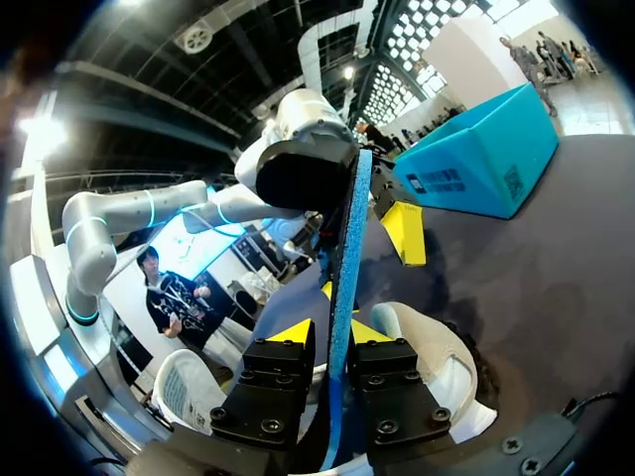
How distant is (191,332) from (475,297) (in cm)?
174.0

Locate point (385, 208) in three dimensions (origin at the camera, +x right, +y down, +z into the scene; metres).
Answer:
(0.035, -0.023, 0.132)

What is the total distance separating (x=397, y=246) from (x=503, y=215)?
0.792 feet

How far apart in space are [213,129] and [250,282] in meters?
4.561

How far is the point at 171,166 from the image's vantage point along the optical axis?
424.5cm

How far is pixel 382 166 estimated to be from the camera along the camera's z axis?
0.152 meters

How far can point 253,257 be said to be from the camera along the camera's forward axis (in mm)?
4231

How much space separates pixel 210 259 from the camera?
1821 millimetres

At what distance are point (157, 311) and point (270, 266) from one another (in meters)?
3.256

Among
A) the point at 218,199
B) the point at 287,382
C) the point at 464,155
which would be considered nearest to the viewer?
the point at 287,382

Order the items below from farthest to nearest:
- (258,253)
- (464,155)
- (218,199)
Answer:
(258,253) → (218,199) → (464,155)

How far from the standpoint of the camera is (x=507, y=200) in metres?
0.212

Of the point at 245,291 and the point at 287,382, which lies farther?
the point at 245,291

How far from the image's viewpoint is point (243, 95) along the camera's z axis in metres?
4.393

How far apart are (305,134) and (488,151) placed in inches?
9.41

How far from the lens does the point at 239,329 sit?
1.551m

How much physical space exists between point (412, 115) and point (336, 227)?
7423mm

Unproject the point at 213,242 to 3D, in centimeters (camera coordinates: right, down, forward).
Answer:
(-118.2, -1.6, 186.6)

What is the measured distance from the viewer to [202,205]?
522 mm

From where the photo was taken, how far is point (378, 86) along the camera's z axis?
5.845 metres

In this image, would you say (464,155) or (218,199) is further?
(218,199)

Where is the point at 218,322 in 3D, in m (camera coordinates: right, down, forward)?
(-0.937, 0.655, 1.469)

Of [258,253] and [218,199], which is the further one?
[258,253]
